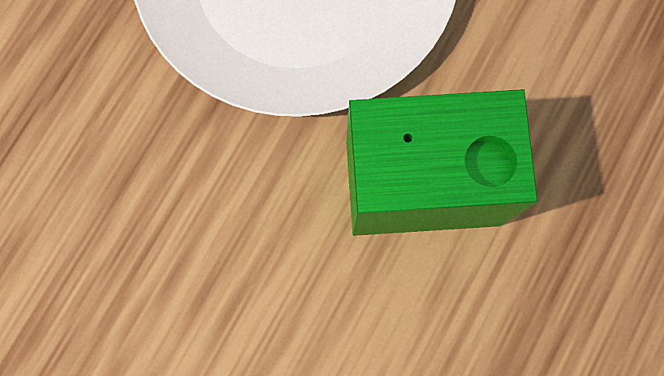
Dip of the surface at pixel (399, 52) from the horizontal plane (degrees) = 29
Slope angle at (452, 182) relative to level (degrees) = 0
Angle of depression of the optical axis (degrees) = 79
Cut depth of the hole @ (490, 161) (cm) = 1.1
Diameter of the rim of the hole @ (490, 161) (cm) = 2.3
